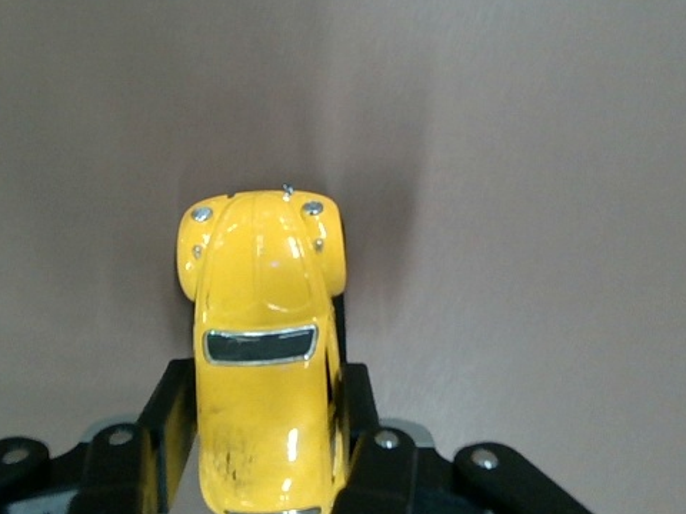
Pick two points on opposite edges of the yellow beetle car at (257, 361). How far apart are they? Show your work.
Actual size ≈ 3.8 cm
Opposite edges: (197, 365), (339, 356)
Apparent size = sqrt((339 - 197)^2 + (365 - 356)^2) = 142 px
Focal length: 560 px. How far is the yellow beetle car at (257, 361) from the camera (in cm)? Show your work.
Distance from the camera = focal length * actual size / apparent size = 560 * 3.8 / 142 = 15.0 cm
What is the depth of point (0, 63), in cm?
16.5
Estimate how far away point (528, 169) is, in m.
0.168
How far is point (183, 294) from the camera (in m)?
0.172
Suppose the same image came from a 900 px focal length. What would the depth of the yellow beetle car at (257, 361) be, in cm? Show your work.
Distance from the camera = focal length * actual size / apparent size = 900 * 3.8 / 142 = 24.1 cm
